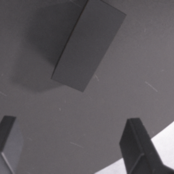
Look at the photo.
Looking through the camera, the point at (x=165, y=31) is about 22.1 cm away.
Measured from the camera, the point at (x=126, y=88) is 26.6 cm away.
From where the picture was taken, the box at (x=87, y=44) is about 18.1 cm away.
